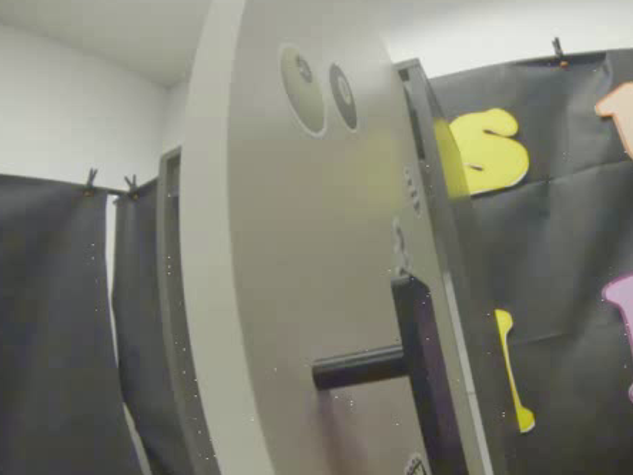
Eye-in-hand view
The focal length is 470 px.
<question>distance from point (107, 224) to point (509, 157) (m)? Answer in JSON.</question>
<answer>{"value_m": 1.22}</answer>
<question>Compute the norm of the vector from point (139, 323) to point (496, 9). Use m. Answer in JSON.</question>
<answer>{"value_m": 1.65}</answer>
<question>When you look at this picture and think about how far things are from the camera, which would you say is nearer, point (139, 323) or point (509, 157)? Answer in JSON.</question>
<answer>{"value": "point (509, 157)"}</answer>
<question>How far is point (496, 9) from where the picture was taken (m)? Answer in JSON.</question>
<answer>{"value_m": 1.44}</answer>
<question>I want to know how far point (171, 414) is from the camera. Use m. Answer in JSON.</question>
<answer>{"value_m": 1.18}</answer>
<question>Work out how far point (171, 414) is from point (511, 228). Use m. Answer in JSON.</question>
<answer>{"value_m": 1.03}</answer>
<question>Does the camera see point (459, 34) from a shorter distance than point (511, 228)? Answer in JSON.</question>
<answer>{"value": false}</answer>
